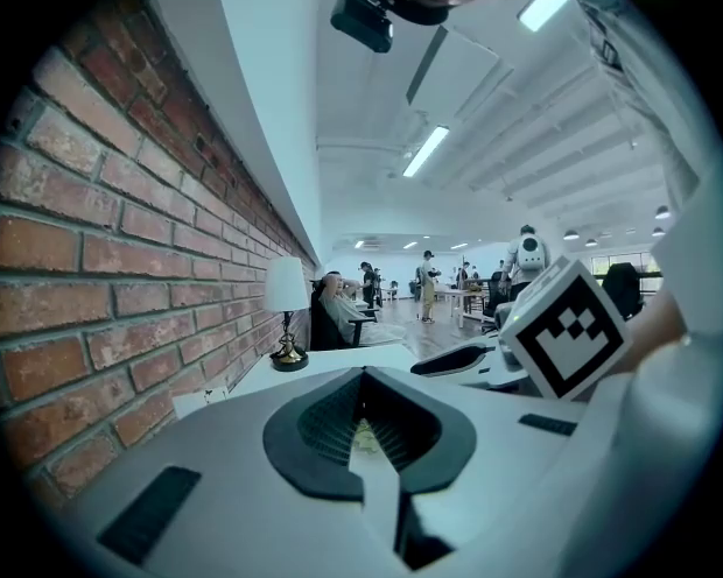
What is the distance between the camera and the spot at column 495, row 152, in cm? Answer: ~217.9 centimeters
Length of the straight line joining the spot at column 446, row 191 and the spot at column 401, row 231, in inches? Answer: ~56.9 inches
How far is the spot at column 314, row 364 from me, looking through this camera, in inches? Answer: ~23.1 inches
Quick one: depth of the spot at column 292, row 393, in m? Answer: ~0.076 meters
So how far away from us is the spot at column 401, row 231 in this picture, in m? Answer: ~3.442 meters
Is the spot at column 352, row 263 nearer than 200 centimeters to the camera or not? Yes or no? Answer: no
